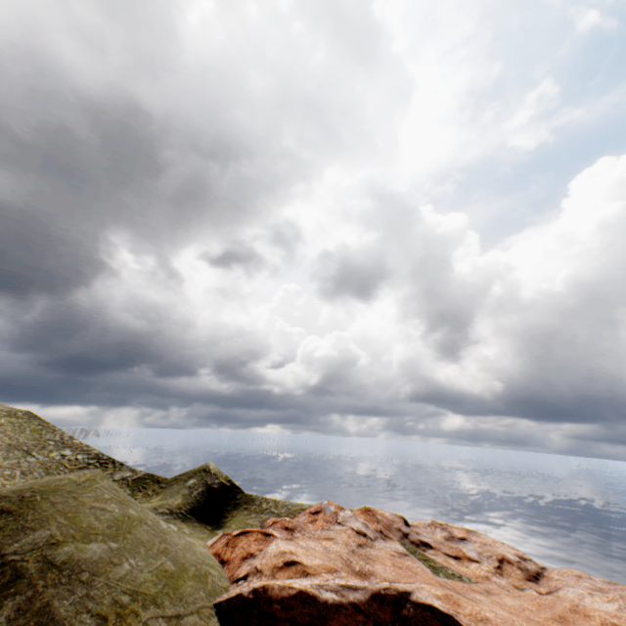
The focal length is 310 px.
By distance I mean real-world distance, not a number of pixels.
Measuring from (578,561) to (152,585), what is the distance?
87012 mm

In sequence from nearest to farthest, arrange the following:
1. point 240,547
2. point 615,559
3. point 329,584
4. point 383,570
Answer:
1. point 329,584
2. point 240,547
3. point 383,570
4. point 615,559

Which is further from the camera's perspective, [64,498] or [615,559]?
[615,559]

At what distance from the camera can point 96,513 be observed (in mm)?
15281

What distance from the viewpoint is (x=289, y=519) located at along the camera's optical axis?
23.6m

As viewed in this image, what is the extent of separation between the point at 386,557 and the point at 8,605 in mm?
22388

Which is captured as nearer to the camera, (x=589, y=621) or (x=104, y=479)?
(x=104, y=479)

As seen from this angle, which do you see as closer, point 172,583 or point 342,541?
point 172,583

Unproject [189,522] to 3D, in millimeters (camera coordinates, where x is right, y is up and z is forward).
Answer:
(-11433, -19387, 28922)

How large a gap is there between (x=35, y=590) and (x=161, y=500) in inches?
952

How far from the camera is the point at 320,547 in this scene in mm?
21609

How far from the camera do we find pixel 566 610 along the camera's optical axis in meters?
23.8

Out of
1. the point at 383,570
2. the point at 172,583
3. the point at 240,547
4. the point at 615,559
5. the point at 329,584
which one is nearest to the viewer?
the point at 172,583

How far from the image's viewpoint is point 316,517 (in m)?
27.7

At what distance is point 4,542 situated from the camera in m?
12.2

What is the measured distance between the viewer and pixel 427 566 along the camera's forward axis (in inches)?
1091

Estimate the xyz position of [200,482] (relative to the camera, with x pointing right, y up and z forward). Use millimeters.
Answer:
(-12261, -18417, 33969)

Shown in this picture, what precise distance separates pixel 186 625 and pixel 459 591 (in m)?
21.3

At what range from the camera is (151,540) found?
51.5 feet

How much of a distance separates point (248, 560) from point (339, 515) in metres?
11.1

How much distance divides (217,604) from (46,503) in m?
9.29

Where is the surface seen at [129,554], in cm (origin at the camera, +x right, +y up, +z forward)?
(-830, -1091, 1416)

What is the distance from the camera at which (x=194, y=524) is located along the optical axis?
28969 millimetres
